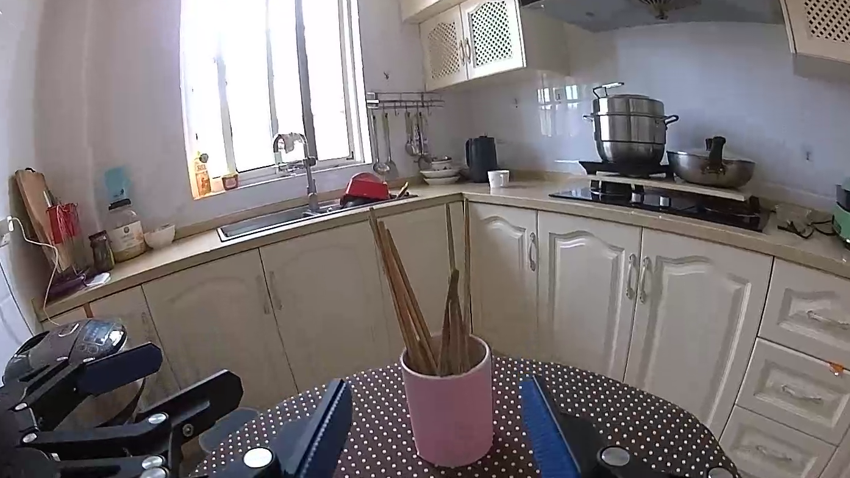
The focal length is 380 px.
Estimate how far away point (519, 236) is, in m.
1.385
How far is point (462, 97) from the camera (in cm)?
209.3
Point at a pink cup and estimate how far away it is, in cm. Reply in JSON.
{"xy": [450, 410], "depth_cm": 31.1}
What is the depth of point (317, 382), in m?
1.385
